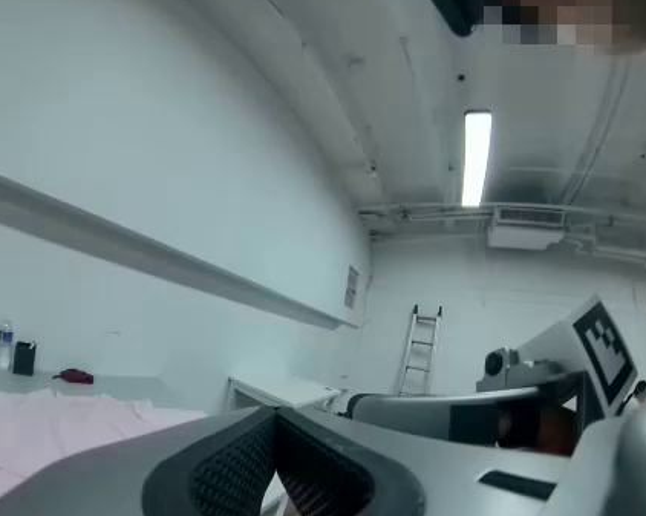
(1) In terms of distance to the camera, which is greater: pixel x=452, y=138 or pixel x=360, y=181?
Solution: pixel x=360, y=181
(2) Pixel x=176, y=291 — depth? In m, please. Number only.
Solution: 1.10
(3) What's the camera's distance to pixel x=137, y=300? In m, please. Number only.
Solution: 0.89
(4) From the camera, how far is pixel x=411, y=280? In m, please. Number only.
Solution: 3.43
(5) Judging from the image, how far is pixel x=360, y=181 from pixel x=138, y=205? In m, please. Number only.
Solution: 2.37
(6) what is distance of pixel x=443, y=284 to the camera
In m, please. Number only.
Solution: 3.23
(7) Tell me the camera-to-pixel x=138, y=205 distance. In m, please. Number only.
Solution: 0.81
